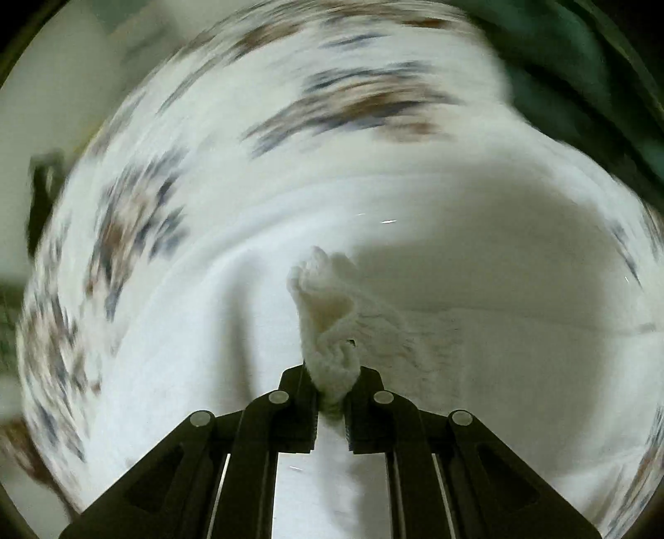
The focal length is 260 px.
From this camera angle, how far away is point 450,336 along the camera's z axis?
0.098 metres

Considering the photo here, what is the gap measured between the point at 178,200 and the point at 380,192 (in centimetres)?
12.7

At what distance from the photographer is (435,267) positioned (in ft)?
0.346

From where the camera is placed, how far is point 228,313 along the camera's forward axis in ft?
0.359

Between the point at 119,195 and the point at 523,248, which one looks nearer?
the point at 523,248

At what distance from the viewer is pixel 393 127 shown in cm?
13.3

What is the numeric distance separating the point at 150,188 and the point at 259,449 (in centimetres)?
19.7

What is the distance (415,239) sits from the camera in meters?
0.108

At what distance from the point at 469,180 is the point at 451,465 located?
0.416 ft

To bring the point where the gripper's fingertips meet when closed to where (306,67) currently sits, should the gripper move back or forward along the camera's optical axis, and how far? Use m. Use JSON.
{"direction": "forward", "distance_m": 0.045}

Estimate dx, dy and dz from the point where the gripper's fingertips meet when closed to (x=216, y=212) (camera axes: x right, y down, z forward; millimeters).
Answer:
(-64, -76, 1)

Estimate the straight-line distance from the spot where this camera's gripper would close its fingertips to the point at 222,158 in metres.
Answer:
0.142

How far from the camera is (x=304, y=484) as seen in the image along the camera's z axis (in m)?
0.082

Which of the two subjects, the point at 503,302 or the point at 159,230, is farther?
the point at 159,230

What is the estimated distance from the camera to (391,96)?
0.471 feet

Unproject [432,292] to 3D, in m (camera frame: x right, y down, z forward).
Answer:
(0.044, 0.004, 0.104)

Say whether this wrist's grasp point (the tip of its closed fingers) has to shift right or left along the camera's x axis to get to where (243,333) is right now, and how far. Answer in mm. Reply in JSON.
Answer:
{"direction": "left", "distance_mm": 38}

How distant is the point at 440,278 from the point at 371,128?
0.100 metres

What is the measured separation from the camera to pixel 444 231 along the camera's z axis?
0.352 ft

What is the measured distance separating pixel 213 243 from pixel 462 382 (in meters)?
0.134

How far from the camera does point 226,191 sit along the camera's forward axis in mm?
135

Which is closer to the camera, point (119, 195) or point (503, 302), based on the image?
point (503, 302)

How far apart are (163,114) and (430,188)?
0.280 m

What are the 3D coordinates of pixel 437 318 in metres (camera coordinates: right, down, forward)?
(0.046, 0.015, 0.101)

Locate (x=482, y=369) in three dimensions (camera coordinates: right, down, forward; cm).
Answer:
(6.5, 3.6, 9.0)
